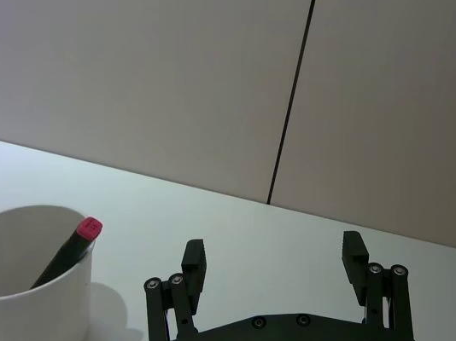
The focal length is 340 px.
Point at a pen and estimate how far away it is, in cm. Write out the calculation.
Pixel: (69, 247)
Endpoints: (59, 250), (76, 263)
Apparent size = √((76 − 59)² + (263 − 250)²) = 21 px
Actual size ≈ 1.4 cm
Depth = focal length × actual size / apparent size = 340 × 1.4 / 21 = 22.7 cm
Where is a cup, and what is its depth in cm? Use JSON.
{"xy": [37, 309], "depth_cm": 21.2}
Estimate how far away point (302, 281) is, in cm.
38.7
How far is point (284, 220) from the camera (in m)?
0.46
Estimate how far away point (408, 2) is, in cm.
32.8
